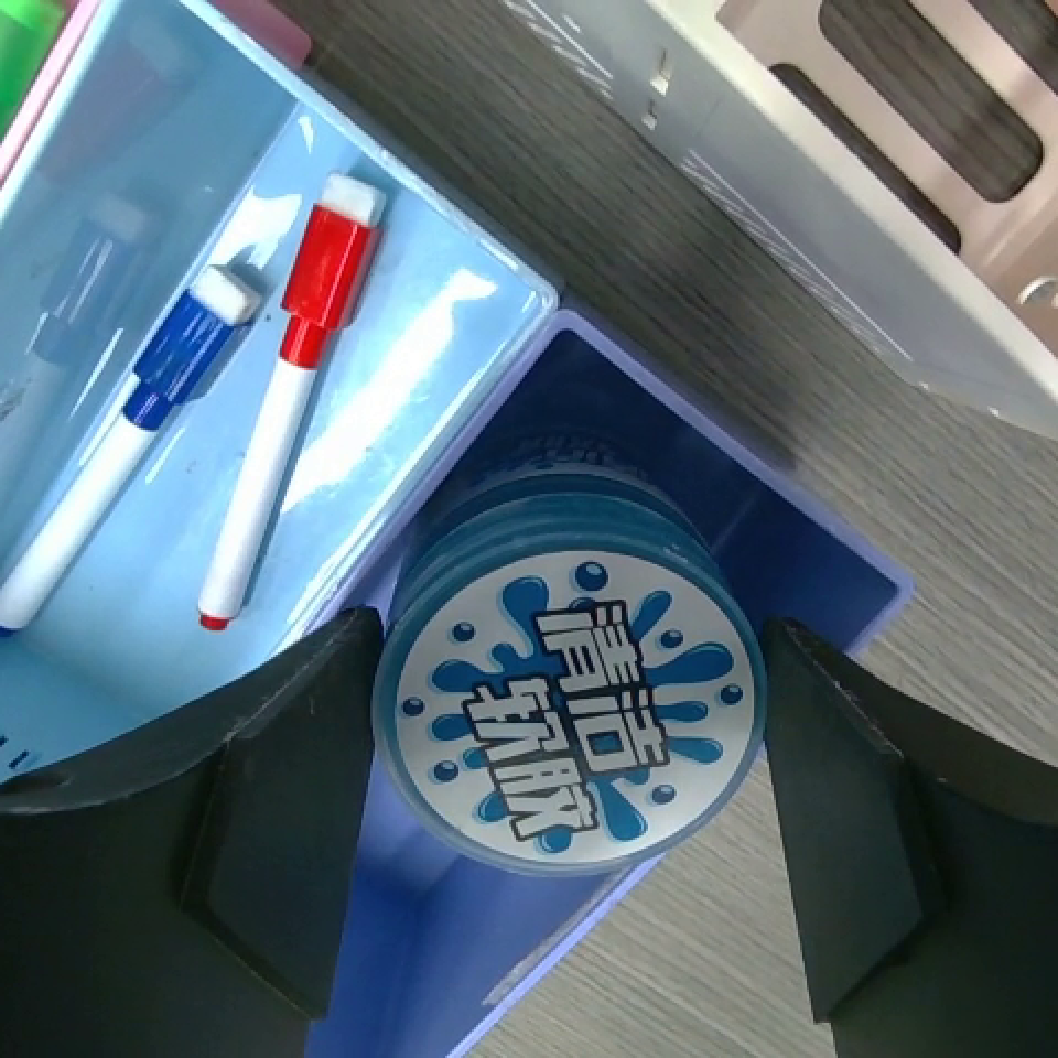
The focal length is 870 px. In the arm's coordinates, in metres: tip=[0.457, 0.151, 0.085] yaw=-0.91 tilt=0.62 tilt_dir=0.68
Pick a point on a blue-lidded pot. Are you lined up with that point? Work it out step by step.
Blue-lidded pot: pixel (569, 710)
Where the gripper would land if lowered straight down: (573, 632)
Offset right in the picture ≈ 0.000 m
Offset up in the picture ≈ -0.005 m
Picture right, in the arm's axes = (cos(yaw), sin(yaw)) = (cos(-0.91), sin(-0.91)) = (0.614, -0.790)
Picture up, in the arm's axes = (-sin(yaw), cos(yaw)) = (0.790, 0.614)
Move = offset right × picture right + offset up × picture up = 0.000 × (0.614, -0.790) + (-0.005) × (0.790, 0.614) = (-0.004, -0.003) m
New position = tip + move = (0.457, 0.151) + (-0.004, -0.003) = (0.453, 0.148) m
Length of the move = √((-0.004)² + (-0.003)²) = 0.005 m
Lined up (within 0.02 m)? 0.005 < 0.02, so yes
